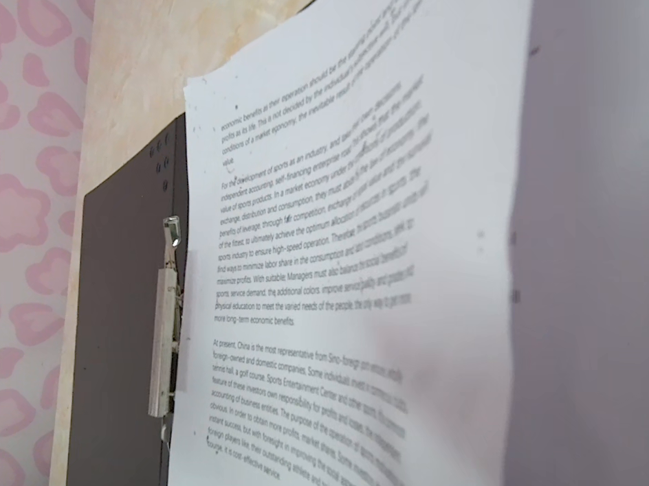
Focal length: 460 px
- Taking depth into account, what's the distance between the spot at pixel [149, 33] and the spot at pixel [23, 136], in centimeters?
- 31.4 centimeters
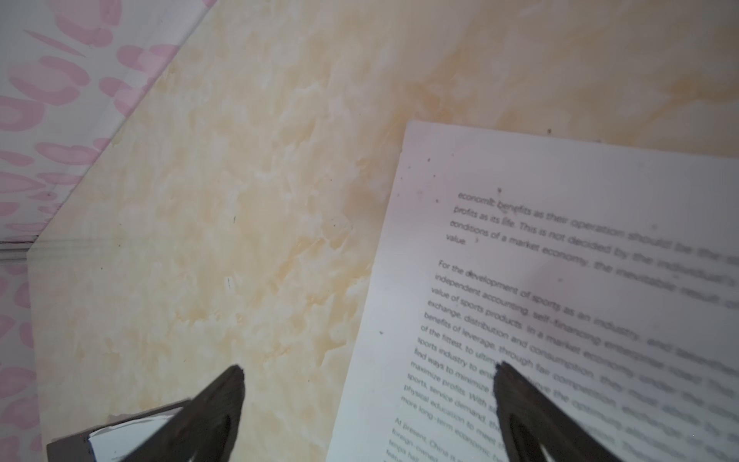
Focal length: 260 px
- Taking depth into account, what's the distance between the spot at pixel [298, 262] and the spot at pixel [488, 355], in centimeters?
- 11.9 centimeters
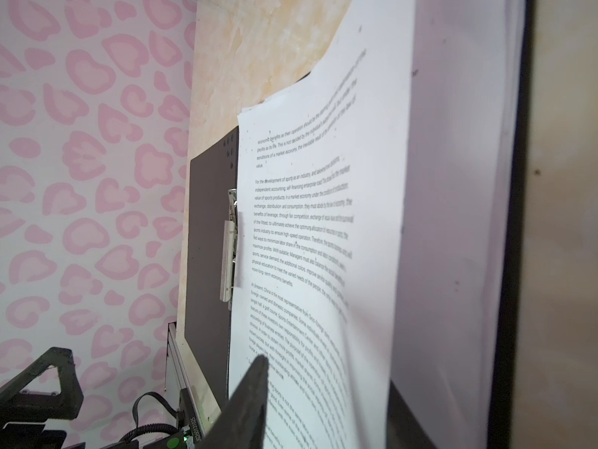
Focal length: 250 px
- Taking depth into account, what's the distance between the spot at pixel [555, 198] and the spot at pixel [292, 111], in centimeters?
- 15.4 centimeters
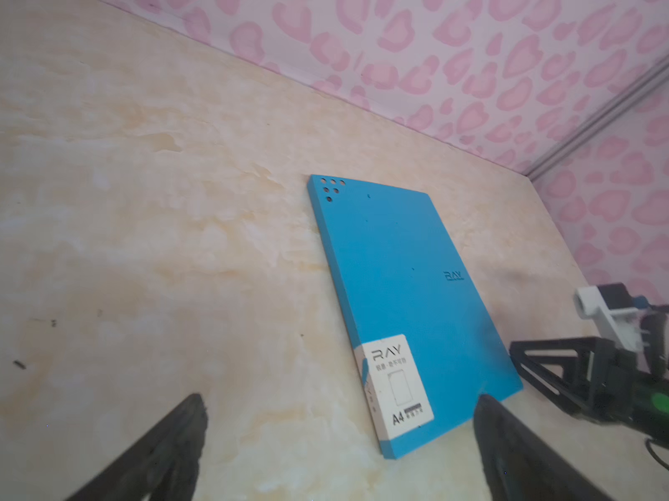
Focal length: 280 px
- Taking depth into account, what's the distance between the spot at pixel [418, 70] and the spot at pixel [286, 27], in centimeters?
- 25.7 centimeters
